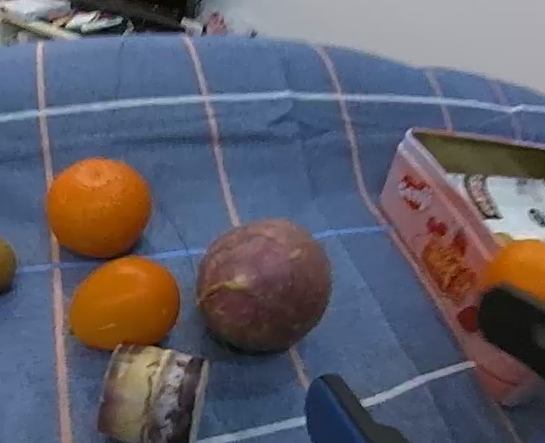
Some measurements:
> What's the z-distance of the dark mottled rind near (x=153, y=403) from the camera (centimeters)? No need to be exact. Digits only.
12
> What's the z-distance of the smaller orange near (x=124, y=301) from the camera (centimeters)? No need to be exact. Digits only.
15
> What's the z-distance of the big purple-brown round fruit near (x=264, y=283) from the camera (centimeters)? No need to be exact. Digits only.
15
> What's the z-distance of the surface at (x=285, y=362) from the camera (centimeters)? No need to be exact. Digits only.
17
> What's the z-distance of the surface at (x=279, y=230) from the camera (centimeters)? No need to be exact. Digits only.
16
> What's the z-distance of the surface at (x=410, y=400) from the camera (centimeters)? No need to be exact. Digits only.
17
